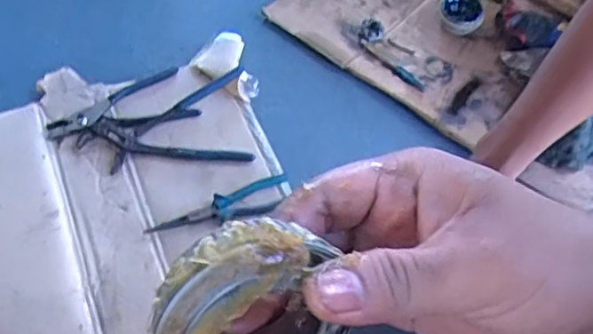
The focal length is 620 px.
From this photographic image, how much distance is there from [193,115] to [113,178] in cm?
14.5

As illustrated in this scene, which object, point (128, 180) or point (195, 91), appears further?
point (195, 91)

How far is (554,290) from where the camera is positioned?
0.20 meters

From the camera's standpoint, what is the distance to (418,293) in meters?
0.20

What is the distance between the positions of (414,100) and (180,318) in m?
0.78

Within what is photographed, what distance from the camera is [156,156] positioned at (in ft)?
2.83

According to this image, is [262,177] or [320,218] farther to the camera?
[262,177]

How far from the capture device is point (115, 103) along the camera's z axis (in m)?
0.92

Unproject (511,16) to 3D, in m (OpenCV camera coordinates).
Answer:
(0.354, -0.247, 1.027)

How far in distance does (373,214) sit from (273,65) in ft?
2.50

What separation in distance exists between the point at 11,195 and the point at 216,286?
72.6 centimetres

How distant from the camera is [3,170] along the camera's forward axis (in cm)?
84.8

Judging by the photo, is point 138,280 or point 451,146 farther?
point 451,146

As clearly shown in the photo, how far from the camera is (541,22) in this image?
1007 millimetres

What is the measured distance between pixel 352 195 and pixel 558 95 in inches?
18.21

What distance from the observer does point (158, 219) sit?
816 mm

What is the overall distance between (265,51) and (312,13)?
105 millimetres

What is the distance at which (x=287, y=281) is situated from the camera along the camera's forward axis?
7.68 inches

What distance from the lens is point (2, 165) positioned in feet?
2.80

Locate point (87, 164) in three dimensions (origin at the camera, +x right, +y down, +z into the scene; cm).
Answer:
(-28.6, -0.3, 85.5)

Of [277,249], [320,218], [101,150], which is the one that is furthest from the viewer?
[101,150]

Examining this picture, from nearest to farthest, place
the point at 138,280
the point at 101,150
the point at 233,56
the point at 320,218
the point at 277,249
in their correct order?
the point at 277,249 < the point at 320,218 < the point at 138,280 < the point at 101,150 < the point at 233,56

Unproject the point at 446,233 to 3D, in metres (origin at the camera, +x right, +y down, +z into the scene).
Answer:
(0.051, 0.022, 0.212)
